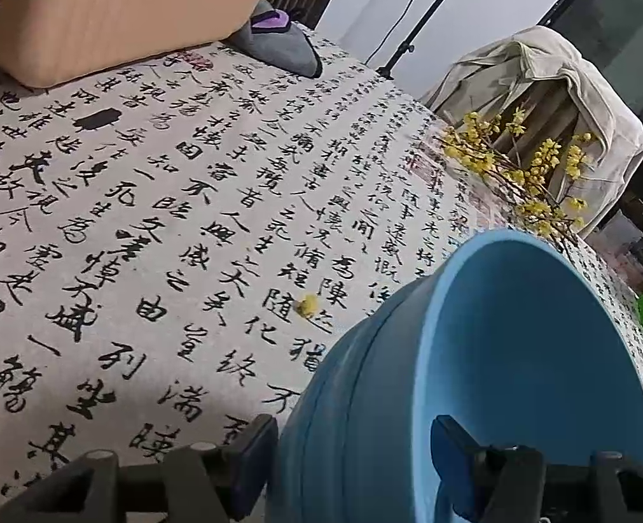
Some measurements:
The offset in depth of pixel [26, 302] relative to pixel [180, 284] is -56 millimetres.
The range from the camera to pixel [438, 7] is 1562 millimetres.
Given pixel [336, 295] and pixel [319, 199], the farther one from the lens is pixel [319, 199].
